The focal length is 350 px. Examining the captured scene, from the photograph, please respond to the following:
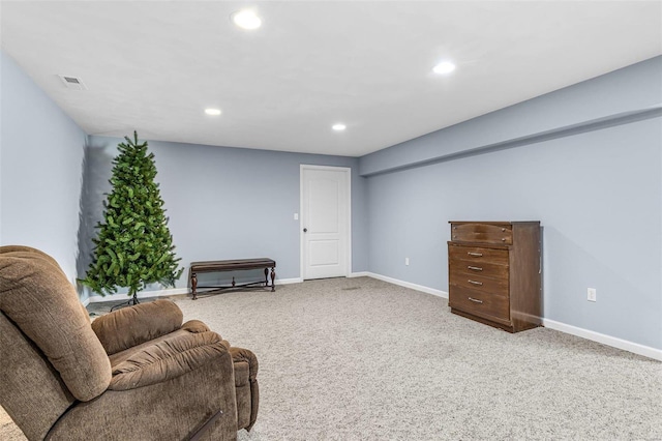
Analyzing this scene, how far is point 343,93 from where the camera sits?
333 centimetres

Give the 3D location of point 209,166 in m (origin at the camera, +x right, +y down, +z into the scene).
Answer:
(-1.94, -0.87, 5.53)

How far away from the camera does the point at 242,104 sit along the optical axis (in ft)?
11.8

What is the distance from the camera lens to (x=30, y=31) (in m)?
2.20

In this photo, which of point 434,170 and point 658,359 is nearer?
point 658,359

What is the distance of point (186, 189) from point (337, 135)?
98.1 inches

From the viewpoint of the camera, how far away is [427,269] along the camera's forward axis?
17.1ft

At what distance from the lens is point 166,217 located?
5.04 meters

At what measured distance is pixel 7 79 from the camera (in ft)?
8.13

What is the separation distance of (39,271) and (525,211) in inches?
162

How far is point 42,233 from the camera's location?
315cm

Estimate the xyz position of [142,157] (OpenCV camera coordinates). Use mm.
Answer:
(-2456, -814, 4508)

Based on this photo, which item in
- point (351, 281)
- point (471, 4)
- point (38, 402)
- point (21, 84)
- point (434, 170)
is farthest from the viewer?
point (351, 281)

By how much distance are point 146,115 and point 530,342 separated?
4.60m

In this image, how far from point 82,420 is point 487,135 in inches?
165

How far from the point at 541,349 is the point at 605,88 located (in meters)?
2.26

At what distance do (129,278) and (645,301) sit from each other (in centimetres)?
525

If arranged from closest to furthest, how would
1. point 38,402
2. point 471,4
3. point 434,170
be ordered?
point 38,402 → point 471,4 → point 434,170

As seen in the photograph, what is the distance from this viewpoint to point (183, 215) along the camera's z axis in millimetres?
5355

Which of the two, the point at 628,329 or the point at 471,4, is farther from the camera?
the point at 628,329

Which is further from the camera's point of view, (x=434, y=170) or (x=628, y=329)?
(x=434, y=170)

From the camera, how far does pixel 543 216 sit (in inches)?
143

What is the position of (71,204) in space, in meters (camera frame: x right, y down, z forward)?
(-3.06, -0.19, 4.09)
